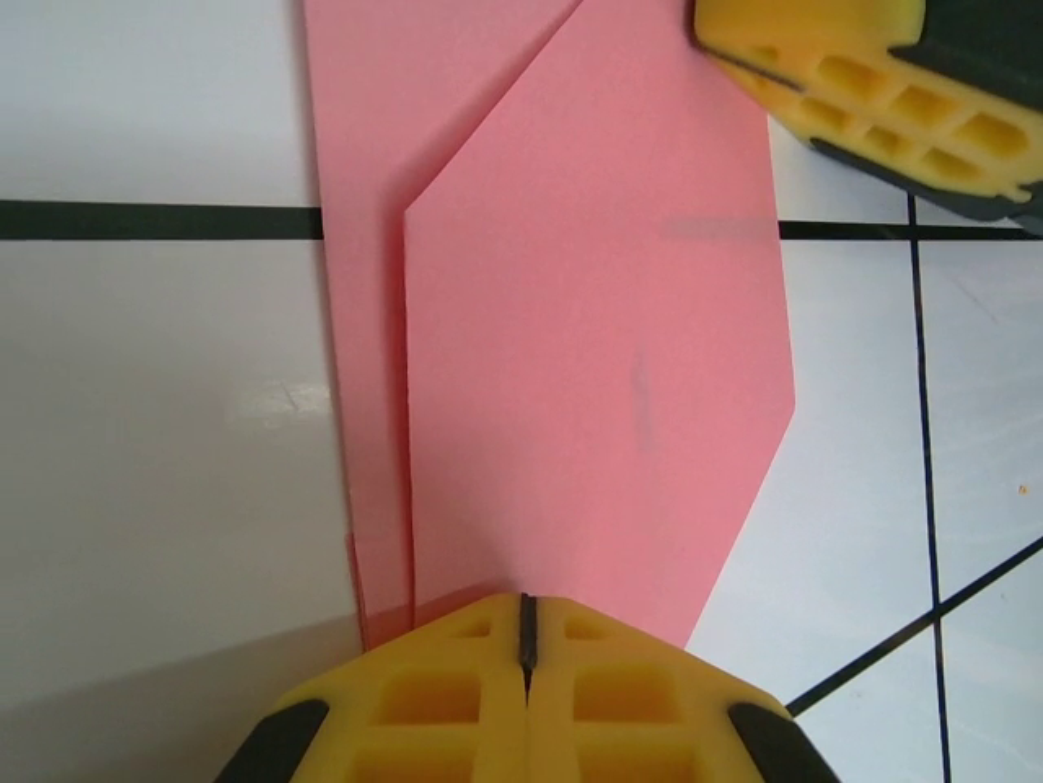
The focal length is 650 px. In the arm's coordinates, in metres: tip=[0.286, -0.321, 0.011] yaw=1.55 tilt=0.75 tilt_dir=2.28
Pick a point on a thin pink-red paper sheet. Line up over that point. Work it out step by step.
Thin pink-red paper sheet: at (556, 269)
Going straight down, the gripper lands at: (513, 622)
Offset right in the picture ~ 0.008 m
Offset up in the picture ~ 0.054 m
Picture right, in the arm's axes = (cos(yaw), sin(yaw)) = (cos(1.55), sin(1.55)) = (0.021, 1.000)
Picture up, in the arm's axes = (-sin(yaw), cos(yaw)) = (-1.000, 0.021)
Move = offset right * picture right + offset up * picture up = 0.008 * (0.021, 1.000) + 0.054 * (-1.000, 0.021) = (-0.054, 0.009) m
Goal = tip + move = (0.286, -0.321) + (-0.054, 0.009) = (0.232, -0.312) m
Length of the move = sqrt((-0.054)**2 + 0.009**2) = 0.055 m
Lined up already (within 0.02 m)? 0.055 >= 0.02, so no
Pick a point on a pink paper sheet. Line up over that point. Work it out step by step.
Pink paper sheet: at (408, 72)
Going straight down, the gripper lands at: (513, 622)
Offset right in the picture ~ -0.018 m
Offset up in the picture ~ 0.078 m
Picture right, in the arm's axes = (cos(yaw), sin(yaw)) = (cos(1.55), sin(1.55)) = (0.021, 1.000)
Picture up, in the arm's axes = (-sin(yaw), cos(yaw)) = (-1.000, 0.021)
Move = offset right * picture right + offset up * picture up = -0.018 * (0.021, 1.000) + 0.078 * (-1.000, 0.021) = (-0.078, -0.016) m
Goal = tip + move = (0.286, -0.321) + (-0.078, -0.016) = (0.208, -0.337) m
Length of the move = sqrt((-0.078)**2 + (-0.016)**2) = 0.080 m
Lined up already (within 0.02 m)? 0.080 >= 0.02, so no
